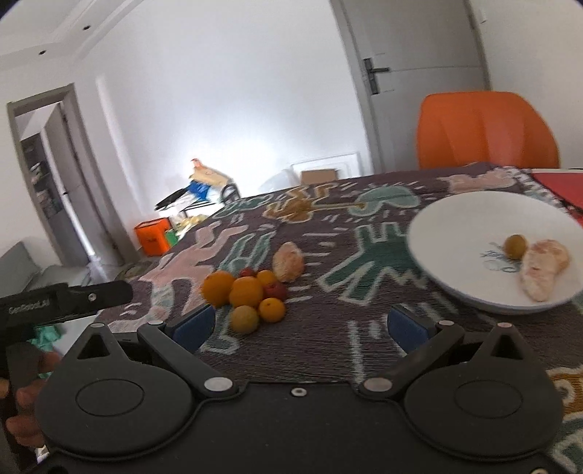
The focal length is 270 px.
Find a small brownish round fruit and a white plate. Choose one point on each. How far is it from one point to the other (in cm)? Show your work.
Small brownish round fruit: at (243, 316), depth ≈ 24.2 cm
White plate: at (456, 237), depth ≈ 26.5 cm
Difference across the image ≈ 23.7 cm
Depth difference = 26.5 − 24.2 = 2.3 cm
Distance = √(difference across the image² + depth difference²) = √(23.7² + 2.3²) = 23.8 cm
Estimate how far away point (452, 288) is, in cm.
17.5
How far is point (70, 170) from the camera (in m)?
2.058
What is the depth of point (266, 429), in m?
0.043
